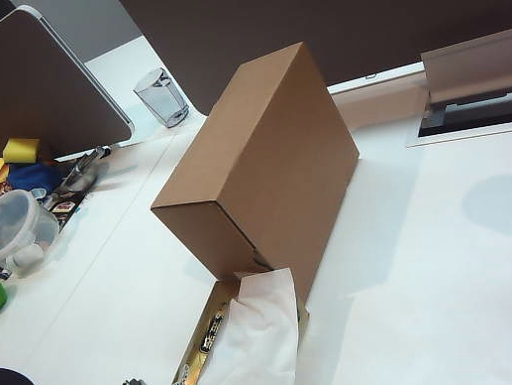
[request] To describe the plastic container at (15, 230) compared to the sponge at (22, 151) in real life, which word is accurate, bigger or smaller?
[reply] bigger
[request] Is the arm less likely to bump nearby things while moving the sponge than while moving the plastic container at (15, 230)?
[reply] yes
[request] Which way, right or left, should the robot turn its wrist to bring the sponge to the middle of the picture?
[reply] left
